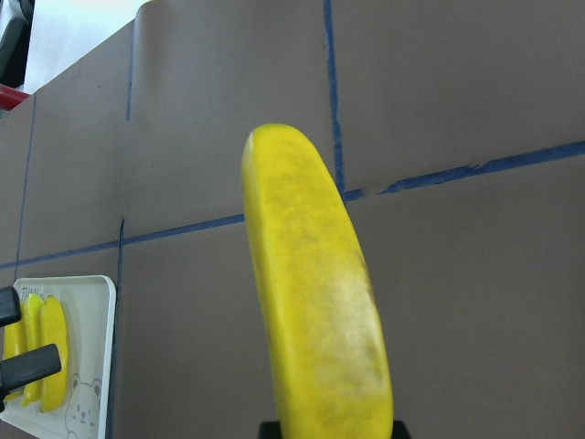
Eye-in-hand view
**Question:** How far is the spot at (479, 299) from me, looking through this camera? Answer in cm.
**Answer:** 33.2

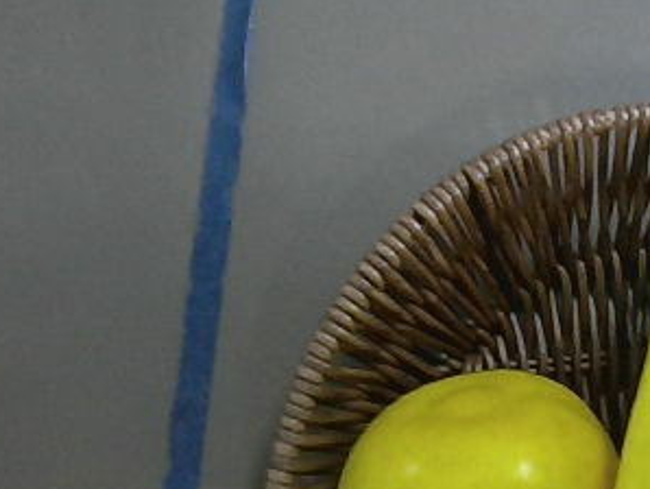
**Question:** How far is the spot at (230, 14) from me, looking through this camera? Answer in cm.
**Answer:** 30.4

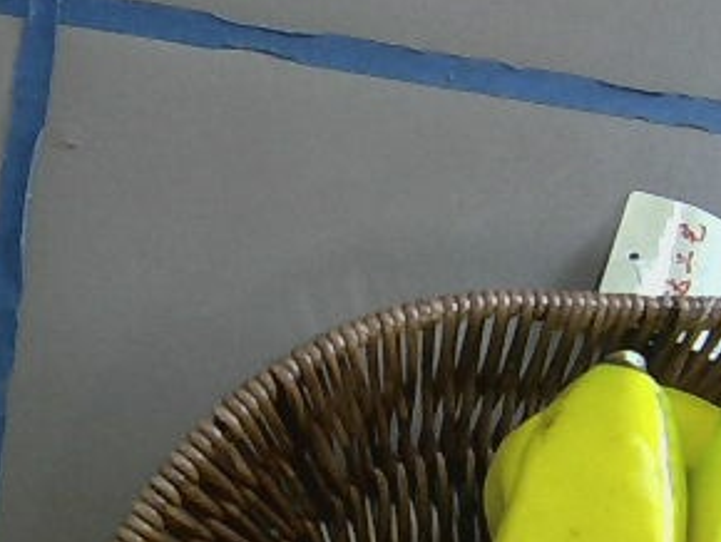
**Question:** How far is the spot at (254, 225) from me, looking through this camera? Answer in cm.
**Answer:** 31.3

